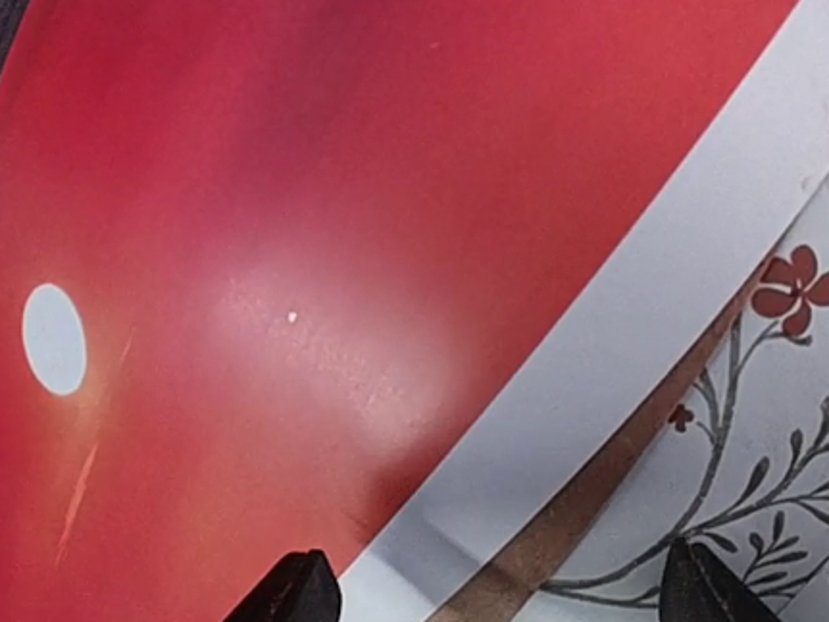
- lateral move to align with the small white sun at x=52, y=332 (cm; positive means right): -9.7
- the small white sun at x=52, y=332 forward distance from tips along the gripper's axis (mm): 41
